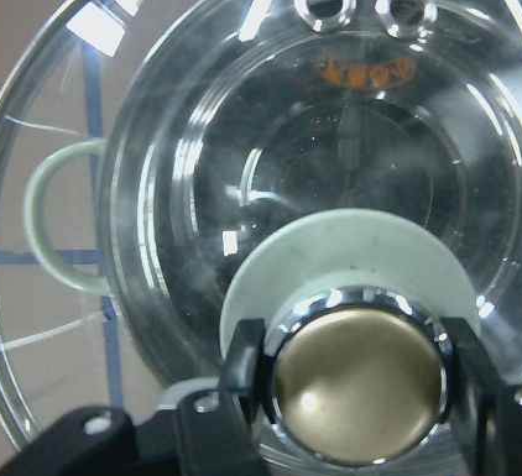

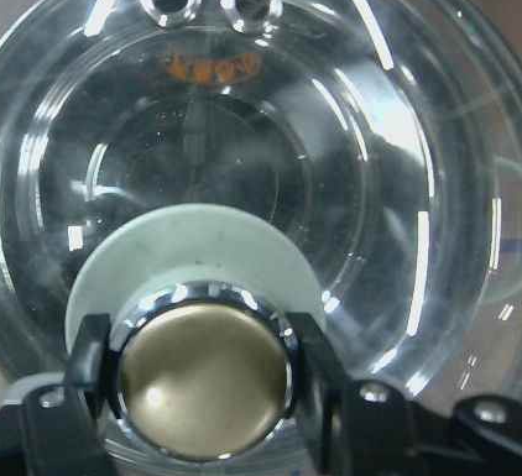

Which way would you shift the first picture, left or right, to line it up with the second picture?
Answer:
Left.
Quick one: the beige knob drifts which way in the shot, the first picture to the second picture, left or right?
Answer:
Left.
